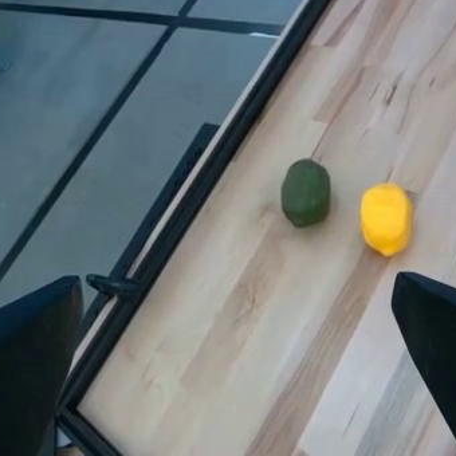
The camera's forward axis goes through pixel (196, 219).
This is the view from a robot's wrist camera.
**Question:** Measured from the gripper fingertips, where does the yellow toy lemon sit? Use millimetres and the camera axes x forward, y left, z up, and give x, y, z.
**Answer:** (292, -164, 31)

